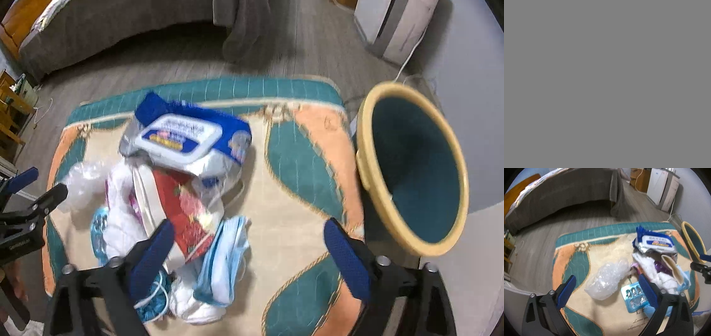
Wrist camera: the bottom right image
1. Which of the spot at pixel (558, 232) and the blue wet-wipe pack @ (655, 243) is the camera farther from?
the spot at pixel (558, 232)
2. So how far is the blue blister pack @ (634, 297) from the grey cover @ (562, 196)?
802 millimetres
3. Depth of the grey cover @ (562, 196) from the viewer?
465 millimetres
4. How big is the depth gap between the spot at pixel (554, 279) and the blue blister pack @ (634, 297)?
24 millimetres
